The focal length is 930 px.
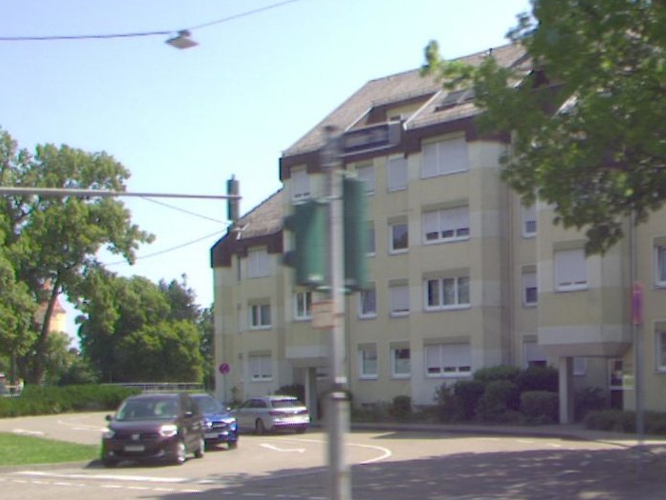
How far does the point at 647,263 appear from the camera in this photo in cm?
3015

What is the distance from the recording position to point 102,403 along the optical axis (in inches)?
2712

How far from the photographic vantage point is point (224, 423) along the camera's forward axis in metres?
28.3

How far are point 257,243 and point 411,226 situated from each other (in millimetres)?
13632

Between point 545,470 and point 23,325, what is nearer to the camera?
point 545,470

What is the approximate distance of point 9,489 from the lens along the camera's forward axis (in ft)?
55.3

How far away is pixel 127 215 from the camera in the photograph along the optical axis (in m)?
77.4

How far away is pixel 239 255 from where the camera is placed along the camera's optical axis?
55.8 metres

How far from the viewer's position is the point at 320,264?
7.22m

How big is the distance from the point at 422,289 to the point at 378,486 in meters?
25.0

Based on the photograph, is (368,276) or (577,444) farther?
(577,444)

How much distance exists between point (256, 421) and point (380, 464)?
53.8ft

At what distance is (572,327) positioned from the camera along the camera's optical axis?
3058 cm

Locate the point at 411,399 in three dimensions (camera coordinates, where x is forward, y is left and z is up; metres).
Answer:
(38.58, -3.23, -5.90)

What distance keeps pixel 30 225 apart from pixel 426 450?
52.5 m

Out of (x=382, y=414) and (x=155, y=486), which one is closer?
(x=155, y=486)

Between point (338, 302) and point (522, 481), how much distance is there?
8870 millimetres

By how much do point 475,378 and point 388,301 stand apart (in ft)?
26.5

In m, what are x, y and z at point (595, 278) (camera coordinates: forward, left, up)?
(30.14, -8.61, -0.80)

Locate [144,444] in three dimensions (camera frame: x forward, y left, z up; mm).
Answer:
(21950, 4176, -4239)

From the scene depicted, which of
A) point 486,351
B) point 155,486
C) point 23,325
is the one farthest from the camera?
point 23,325

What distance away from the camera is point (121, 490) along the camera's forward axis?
16.0 meters

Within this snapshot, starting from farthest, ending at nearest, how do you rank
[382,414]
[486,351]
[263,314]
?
1. [263,314]
2. [382,414]
3. [486,351]
